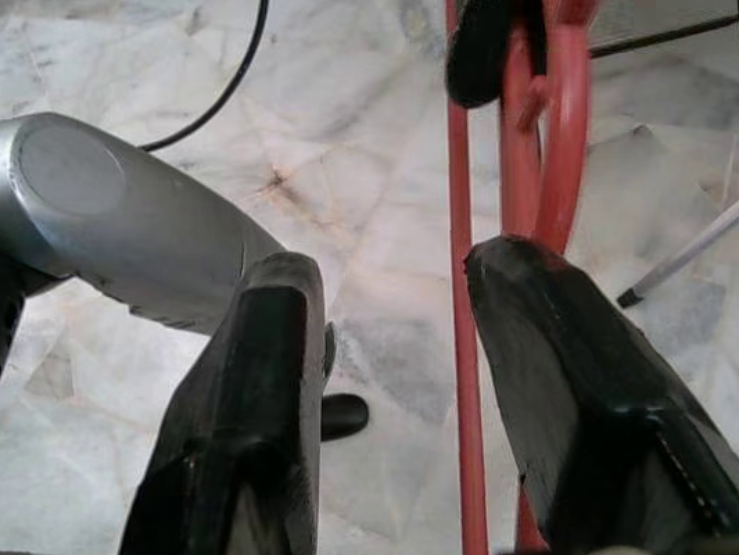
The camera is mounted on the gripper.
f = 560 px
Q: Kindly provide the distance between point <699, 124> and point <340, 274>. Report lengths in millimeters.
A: Approximately 765 mm
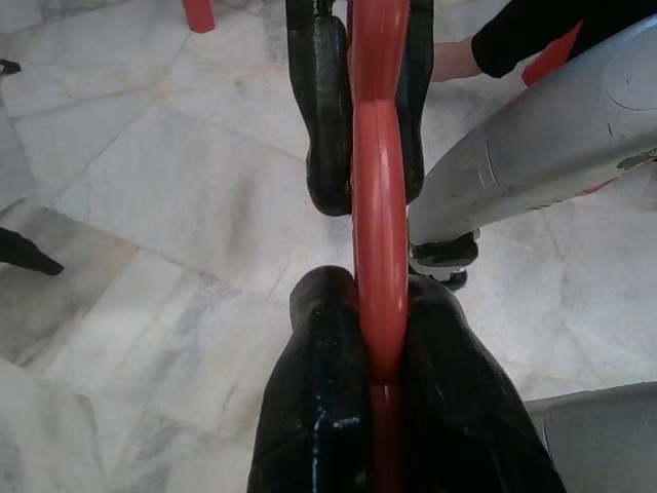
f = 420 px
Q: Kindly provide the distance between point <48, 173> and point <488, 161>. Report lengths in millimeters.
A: Approximately 971 mm
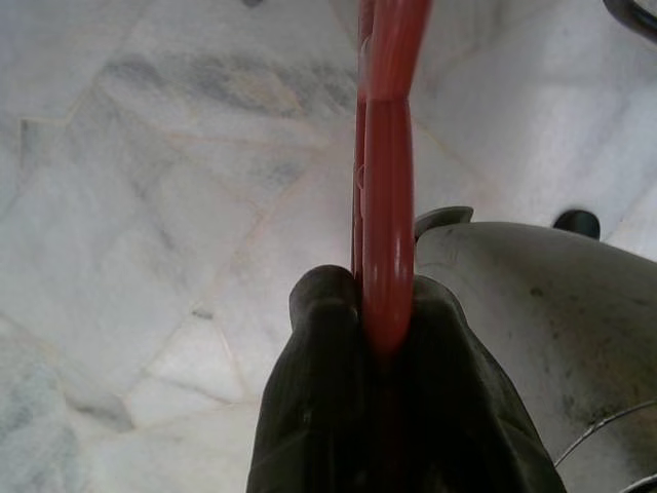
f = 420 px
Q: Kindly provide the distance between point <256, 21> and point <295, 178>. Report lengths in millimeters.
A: Approximately 229 mm
